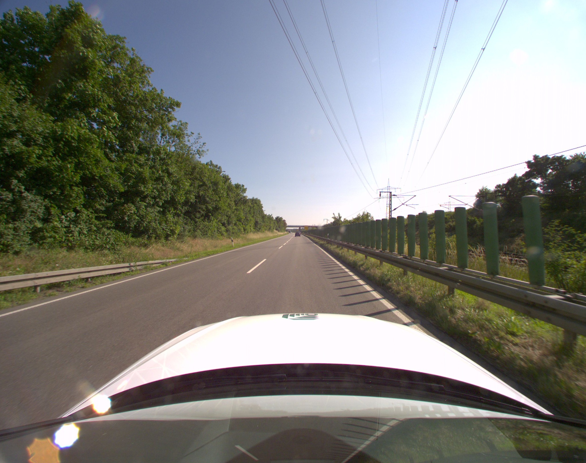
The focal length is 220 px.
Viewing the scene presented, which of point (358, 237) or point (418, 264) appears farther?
point (358, 237)

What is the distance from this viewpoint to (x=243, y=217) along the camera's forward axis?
127ft

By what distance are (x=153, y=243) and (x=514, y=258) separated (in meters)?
17.8

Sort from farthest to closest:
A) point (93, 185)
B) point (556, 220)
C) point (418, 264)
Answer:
point (556, 220) → point (93, 185) → point (418, 264)

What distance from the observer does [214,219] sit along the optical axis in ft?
84.5

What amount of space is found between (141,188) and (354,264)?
1264cm

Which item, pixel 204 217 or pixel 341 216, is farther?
pixel 341 216

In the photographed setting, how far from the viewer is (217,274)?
7.97m

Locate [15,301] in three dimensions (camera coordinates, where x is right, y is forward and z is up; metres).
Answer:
(-6.44, 5.01, -1.61)

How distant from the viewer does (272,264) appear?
10192 mm

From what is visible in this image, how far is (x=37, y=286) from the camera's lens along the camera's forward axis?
5.72 meters

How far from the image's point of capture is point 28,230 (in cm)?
837

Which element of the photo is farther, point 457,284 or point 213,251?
point 213,251

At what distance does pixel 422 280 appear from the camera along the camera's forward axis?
232 inches

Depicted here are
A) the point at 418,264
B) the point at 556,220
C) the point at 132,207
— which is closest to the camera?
the point at 418,264

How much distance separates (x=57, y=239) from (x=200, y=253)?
694 cm

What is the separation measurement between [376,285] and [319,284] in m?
1.58

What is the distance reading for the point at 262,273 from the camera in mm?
8005

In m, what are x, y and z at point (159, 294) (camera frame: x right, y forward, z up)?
(-3.43, 5.48, -1.58)

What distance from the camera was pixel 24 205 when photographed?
25.8ft

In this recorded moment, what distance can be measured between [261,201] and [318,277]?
194ft

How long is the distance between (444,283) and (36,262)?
12742 mm

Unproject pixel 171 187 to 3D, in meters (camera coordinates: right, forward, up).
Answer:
(-9.25, 16.11, 3.08)
